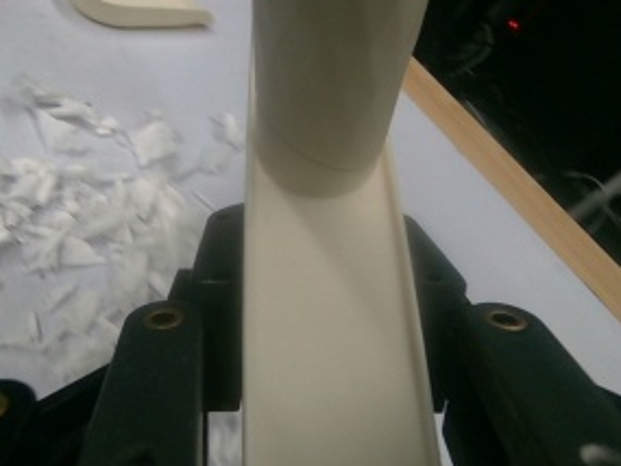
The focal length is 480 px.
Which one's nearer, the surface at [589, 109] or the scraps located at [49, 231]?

the scraps located at [49, 231]

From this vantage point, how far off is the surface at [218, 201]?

27.0 centimeters

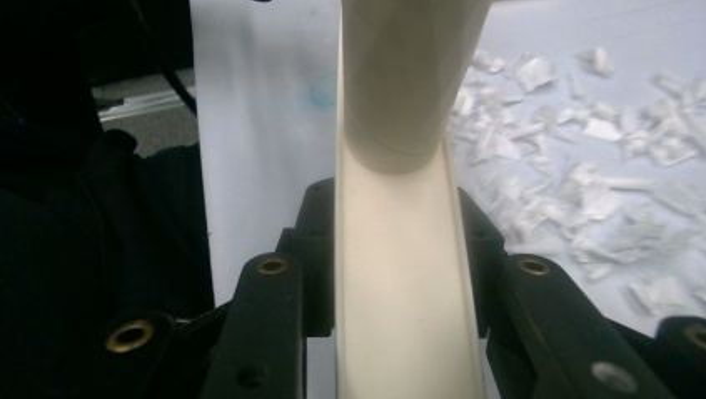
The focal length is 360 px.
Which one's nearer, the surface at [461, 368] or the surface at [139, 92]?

the surface at [461, 368]

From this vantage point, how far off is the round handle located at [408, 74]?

7.2 centimeters

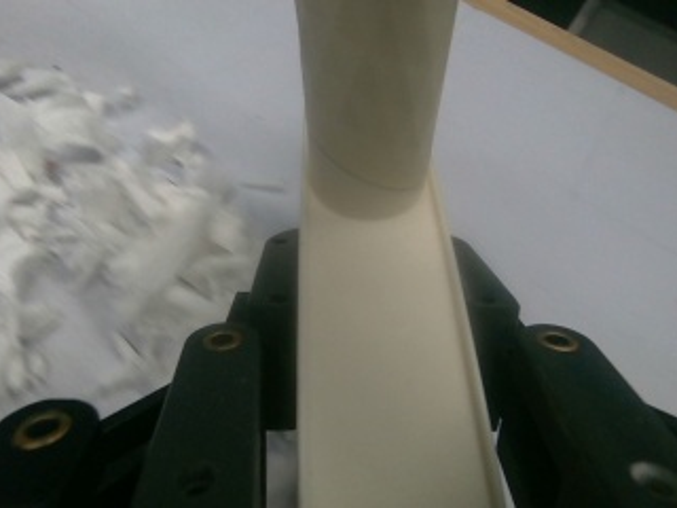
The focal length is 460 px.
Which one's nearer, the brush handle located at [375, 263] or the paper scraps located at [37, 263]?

the brush handle

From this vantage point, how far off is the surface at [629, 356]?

18.4 centimeters

